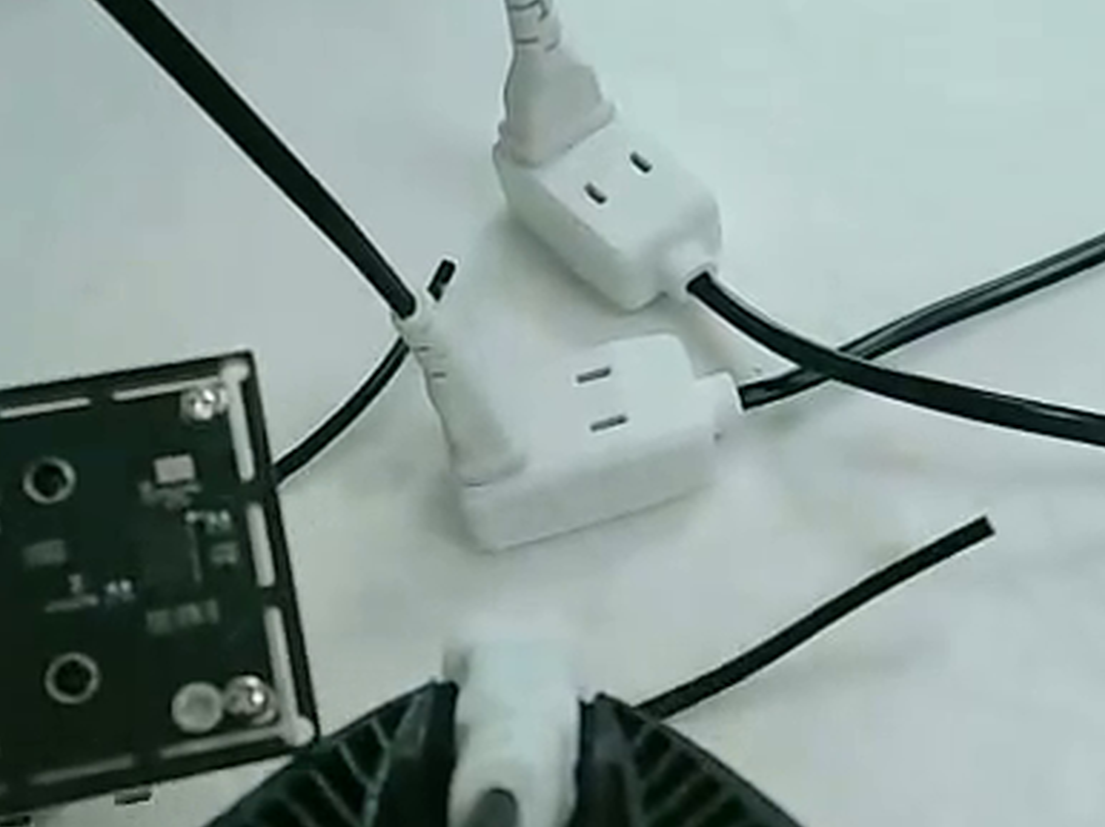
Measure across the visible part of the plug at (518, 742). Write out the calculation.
Physical span ≈ 1.2 cm
Edge pixels: (456, 742), (576, 742)
Span in the image = 576 - 456 = 120 px
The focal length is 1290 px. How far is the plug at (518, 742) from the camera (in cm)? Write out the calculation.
Distance = focal length · physical span / span in the image = 1290 · 1.2 / 120 = 12.9 cm
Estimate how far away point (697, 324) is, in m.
0.285
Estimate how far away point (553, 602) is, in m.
0.257
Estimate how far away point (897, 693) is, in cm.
23.6
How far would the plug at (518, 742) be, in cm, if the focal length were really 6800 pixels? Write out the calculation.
Distance = focal length · physical span / span in the image = 6800 · 1.2 / 120 = 68.0 cm
